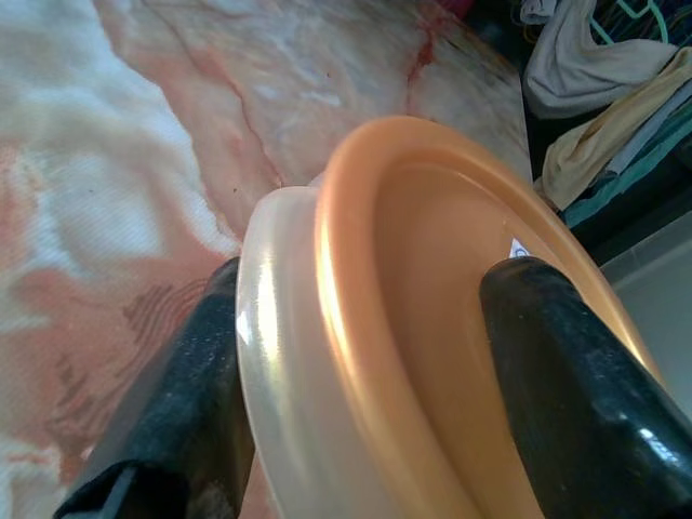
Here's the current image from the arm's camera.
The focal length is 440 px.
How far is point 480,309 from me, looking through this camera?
0.108m
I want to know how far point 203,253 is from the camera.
0.154m
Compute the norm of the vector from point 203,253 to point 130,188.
0.034m
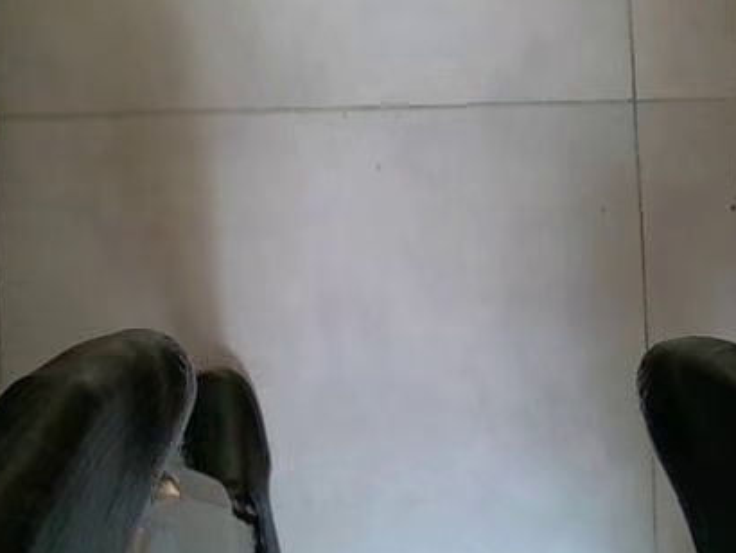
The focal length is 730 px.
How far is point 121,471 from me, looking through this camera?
0.078m
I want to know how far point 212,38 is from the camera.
0.656m
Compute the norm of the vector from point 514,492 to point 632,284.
0.222m
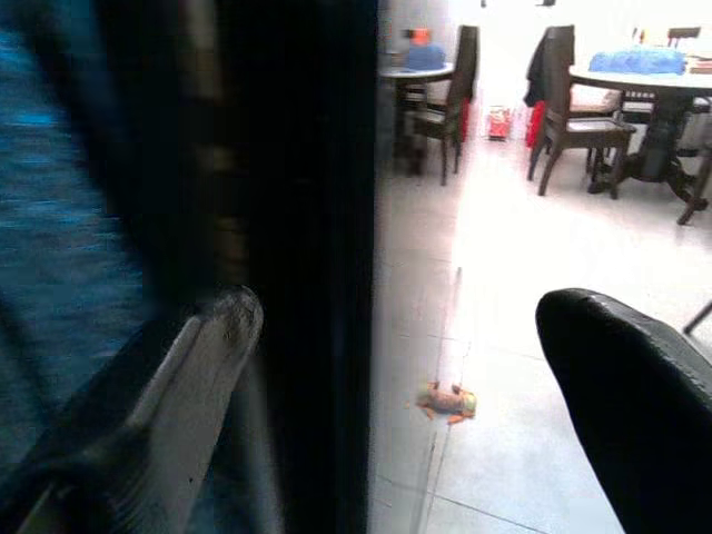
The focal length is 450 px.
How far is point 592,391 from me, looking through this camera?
0.081m
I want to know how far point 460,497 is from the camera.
0.963m
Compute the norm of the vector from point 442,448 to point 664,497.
1.107m
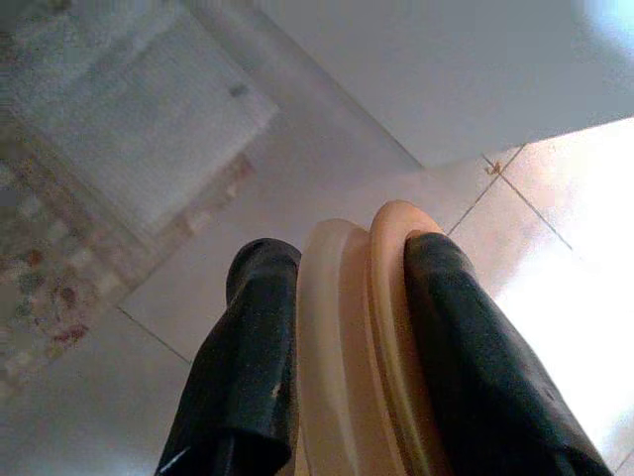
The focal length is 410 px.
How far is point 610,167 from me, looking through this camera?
0.743m
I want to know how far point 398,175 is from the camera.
0.672m
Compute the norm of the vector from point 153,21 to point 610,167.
0.826m
